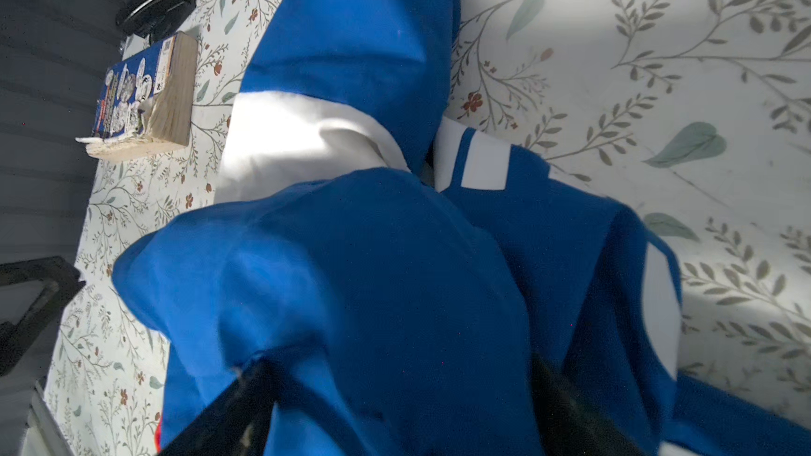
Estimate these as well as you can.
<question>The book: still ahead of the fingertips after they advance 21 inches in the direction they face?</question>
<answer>No</answer>
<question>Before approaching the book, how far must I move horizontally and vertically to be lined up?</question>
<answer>Move 13 inches left and 0 inches up to align with the book.</answer>
